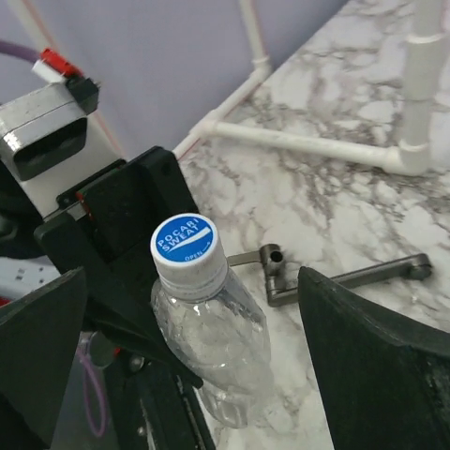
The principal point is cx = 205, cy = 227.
(1) Where in 3D space is the bottle, relative to the camera? Use the camera axes x right, y up, z forward and give the answer in mm.
Solution: (3, -44, 169)
